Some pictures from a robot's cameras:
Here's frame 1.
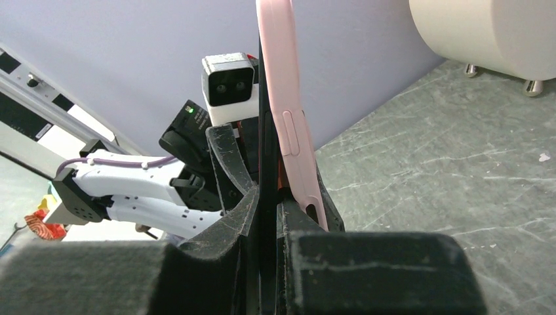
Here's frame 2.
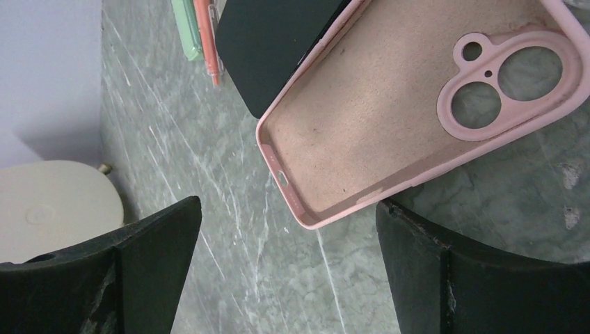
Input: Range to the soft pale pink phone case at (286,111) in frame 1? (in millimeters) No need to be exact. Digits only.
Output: 109
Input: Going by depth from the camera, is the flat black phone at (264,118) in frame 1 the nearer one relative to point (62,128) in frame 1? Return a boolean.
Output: True
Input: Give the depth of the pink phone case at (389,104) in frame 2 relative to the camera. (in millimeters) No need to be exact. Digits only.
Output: 133
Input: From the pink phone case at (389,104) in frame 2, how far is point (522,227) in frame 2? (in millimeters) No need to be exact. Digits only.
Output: 69
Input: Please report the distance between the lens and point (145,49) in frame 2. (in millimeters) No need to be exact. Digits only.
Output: 317
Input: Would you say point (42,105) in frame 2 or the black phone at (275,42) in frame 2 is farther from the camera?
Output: point (42,105) in frame 2
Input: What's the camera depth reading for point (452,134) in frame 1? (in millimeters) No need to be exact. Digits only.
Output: 484
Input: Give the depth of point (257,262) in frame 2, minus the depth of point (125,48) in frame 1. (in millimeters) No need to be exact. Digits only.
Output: -376
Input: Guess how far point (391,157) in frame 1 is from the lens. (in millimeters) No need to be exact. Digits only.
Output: 551
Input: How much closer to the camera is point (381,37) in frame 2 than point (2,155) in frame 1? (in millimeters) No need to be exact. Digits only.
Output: 2492
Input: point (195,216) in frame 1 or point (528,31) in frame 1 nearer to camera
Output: point (528,31) in frame 1
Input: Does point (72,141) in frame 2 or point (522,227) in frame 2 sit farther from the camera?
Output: point (72,141) in frame 2
